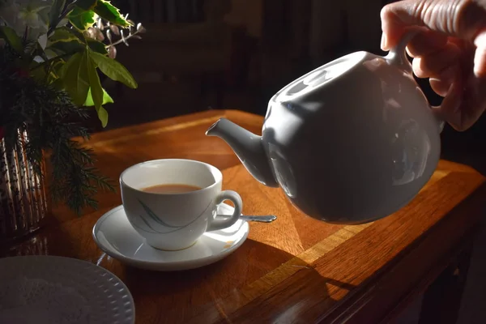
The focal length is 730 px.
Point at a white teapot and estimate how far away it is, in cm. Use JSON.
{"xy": [345, 139], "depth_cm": 58.2}
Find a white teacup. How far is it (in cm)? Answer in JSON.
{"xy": [175, 207], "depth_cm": 69.2}
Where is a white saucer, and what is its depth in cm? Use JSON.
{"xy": [160, 260], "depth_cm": 70.1}
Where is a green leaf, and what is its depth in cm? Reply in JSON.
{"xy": [96, 90], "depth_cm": 70.5}
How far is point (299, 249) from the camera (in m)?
0.745
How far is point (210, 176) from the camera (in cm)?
76.8
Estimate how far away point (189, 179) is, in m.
0.778
